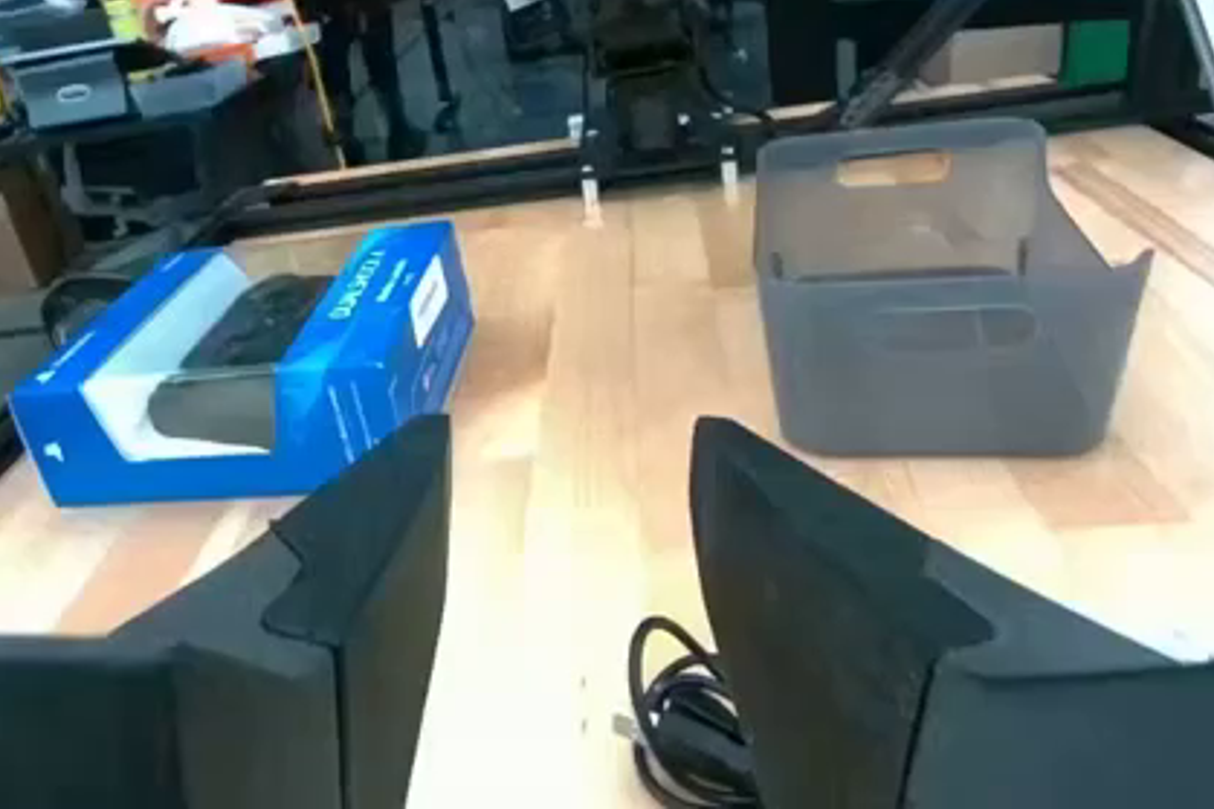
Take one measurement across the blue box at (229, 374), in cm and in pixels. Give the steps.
Actual size ≈ 22.5 cm
Endpoints: (8, 400), (463, 347)
Apparent size = √((463 − 8)² + (400 − 347)²) = 458 px
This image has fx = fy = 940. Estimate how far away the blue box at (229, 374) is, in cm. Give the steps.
Distance = focal length × actual size / apparent size = 940 × 22.5 / 458 = 46.2 cm
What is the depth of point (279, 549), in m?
0.071
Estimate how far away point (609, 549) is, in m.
0.363
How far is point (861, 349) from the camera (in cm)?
36.0
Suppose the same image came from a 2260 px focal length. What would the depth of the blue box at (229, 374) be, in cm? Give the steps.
Distance = focal length × actual size / apparent size = 2260 × 22.5 / 458 = 111.0 cm
